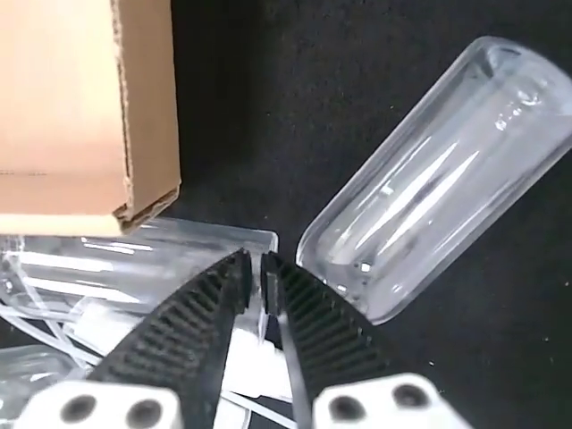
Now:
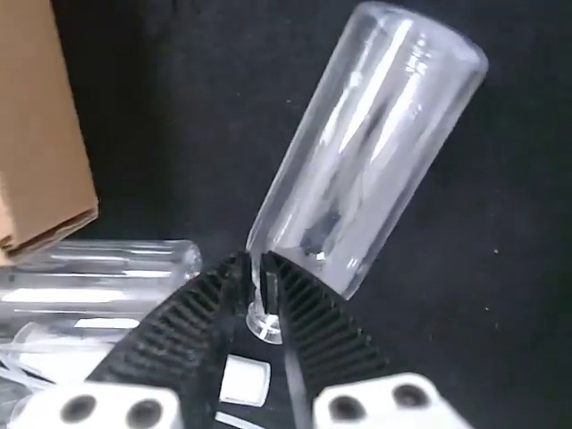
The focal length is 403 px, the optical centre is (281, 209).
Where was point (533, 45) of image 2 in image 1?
out of view
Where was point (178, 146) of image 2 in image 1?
[271, 136]
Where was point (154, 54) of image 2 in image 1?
[265, 41]
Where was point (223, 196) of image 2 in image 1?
[307, 192]
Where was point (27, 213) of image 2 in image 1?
[139, 185]
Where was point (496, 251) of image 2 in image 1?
[566, 284]
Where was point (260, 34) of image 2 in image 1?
[377, 35]
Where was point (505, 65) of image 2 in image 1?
out of view
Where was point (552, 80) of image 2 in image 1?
out of view
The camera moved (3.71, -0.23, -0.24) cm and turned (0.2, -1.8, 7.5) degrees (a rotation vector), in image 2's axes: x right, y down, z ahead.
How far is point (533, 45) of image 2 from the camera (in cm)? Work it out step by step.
In image 1: out of view, so can't triangulate
Depth by eye ≈ 13.9 cm
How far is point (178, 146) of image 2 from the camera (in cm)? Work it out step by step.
In image 1: (271, 136)
Lens distortion: small
Corrected for the turn = (271, 136) rotated by (-0.2, 1.8, -7.5) degrees = (274, 139)
Parallax in x = 274 - 178 = 96 px
Pixels from centre = 274 - 281 = -7 px
Depth = (focal length × move right - pixels from centre × move ahead) / parallax = (403 × 3.71 - (-7) × (-0.24)) / 96 = (1495.13 - 1.68) / 96 = 1493.45 / 96 = 15.6 cm
